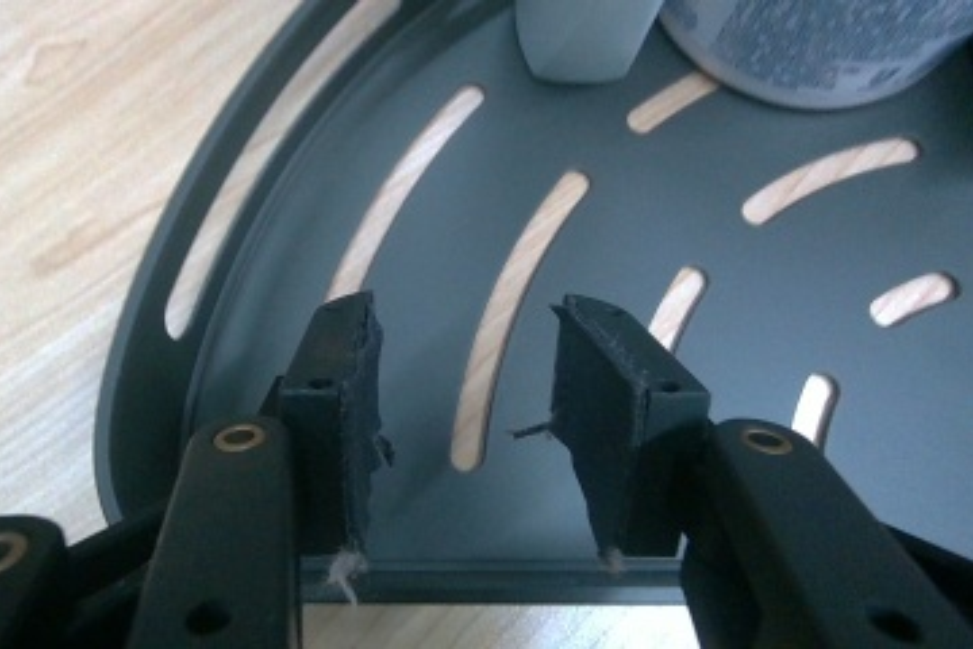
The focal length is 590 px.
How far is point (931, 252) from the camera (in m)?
0.15
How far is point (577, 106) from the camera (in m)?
0.17
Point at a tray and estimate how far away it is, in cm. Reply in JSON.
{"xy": [479, 534], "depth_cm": 13.8}
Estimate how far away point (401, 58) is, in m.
0.17
